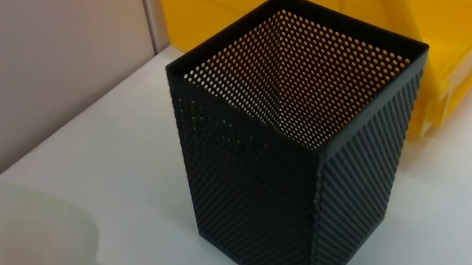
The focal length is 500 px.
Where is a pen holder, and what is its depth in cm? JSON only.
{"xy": [297, 159], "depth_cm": 15.9}
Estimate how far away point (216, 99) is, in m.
0.171
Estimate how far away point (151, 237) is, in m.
0.266
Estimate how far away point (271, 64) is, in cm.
23.7
